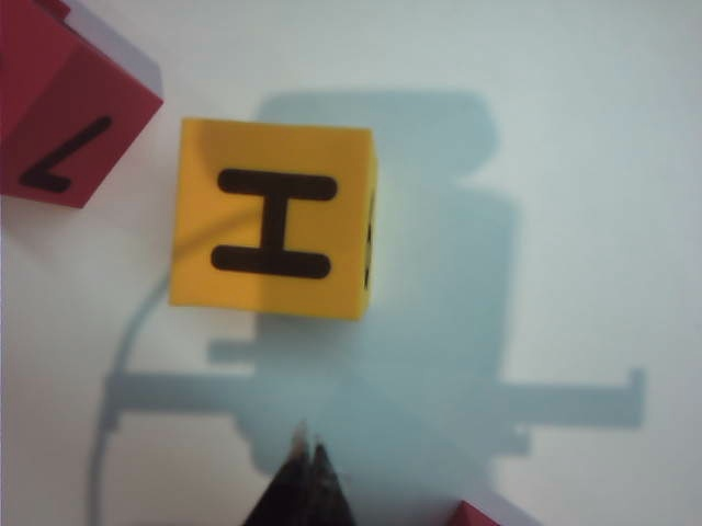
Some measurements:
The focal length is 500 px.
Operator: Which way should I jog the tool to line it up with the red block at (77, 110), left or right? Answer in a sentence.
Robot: Compared with the jaws, the red block at (77, 110) is off to the left.
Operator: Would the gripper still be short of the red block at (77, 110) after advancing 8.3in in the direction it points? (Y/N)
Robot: N.
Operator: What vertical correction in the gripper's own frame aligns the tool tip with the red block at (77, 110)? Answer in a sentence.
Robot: The up/down offset of the red block at (77, 110) from the tool axis, in the tool frame, is 1.6in up.
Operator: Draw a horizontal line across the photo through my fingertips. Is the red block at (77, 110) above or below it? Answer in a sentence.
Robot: In the photo, the red block at (77, 110) is above the fingertips.
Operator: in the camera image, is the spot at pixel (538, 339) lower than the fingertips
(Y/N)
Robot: N.
